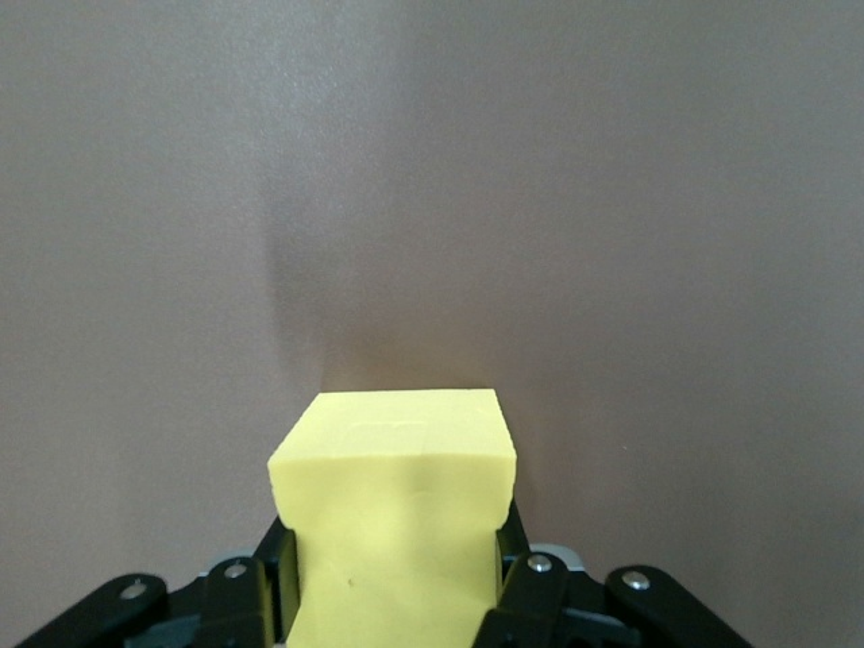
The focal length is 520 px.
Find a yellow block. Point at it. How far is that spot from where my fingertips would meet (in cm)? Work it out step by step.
Where the fingertips would meet: at (400, 516), depth ~ 16.4 cm
Yellow block: at (392, 482), depth ~ 12.7 cm
Forward = object depth - fingertip depth = 12.7 - 16.4 = -3.7 cm
Right of the fingertips ~ 0.0 cm
Down from the fingertips ~ -2.2 cm
Straight-line distance = sqrt(forward**2 + right**2 + down**2) = sqrt((-3.7)**2 + 0.0**2 + (-2.2)**2) = 4.3 cm
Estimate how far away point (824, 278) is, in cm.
18.4
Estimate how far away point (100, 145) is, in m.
0.17
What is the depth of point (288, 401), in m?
0.19
